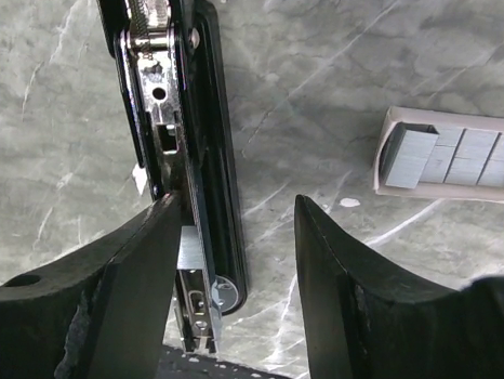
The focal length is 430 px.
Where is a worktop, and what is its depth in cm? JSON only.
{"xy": [384, 1], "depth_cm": 13.6}
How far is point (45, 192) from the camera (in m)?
0.186
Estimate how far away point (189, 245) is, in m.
0.159
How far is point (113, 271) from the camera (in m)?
0.080
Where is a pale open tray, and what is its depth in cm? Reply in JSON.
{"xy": [389, 126], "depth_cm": 14.7}
